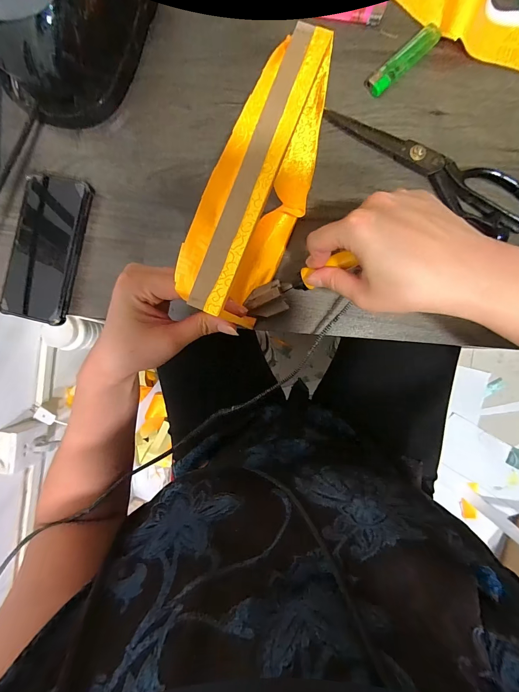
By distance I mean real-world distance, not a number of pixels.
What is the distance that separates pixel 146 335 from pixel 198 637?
18.9 cm

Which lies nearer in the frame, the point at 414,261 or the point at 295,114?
the point at 295,114

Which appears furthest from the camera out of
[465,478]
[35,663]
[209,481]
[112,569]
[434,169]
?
[465,478]

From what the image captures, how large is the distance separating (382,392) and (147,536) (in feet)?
1.13

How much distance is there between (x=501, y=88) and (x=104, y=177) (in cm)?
43.7

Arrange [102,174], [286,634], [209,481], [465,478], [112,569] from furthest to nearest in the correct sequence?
[465,478] > [102,174] > [209,481] > [112,569] > [286,634]

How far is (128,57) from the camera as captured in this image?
1.103ft

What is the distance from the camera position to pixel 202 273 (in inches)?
7.28

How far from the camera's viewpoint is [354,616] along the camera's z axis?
163 millimetres

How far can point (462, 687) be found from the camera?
142 millimetres

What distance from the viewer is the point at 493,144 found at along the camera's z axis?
328 millimetres

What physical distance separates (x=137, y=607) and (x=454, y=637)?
17.6cm

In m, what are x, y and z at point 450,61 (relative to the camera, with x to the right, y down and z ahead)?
(0.198, -0.296, 0.328)

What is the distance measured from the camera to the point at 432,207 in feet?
0.71

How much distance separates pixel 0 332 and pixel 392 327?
0.68 m

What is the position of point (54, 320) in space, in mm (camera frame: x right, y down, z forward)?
(-231, -28, 356)

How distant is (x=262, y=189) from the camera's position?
0.18 metres

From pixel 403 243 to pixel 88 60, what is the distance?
0.36m

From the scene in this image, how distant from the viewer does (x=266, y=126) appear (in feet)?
0.59

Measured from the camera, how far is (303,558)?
0.689 feet

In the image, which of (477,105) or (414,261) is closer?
(414,261)

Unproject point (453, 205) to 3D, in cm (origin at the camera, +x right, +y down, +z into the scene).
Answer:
(19.8, -14.4, 32.2)

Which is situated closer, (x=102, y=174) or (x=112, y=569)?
(x=112, y=569)
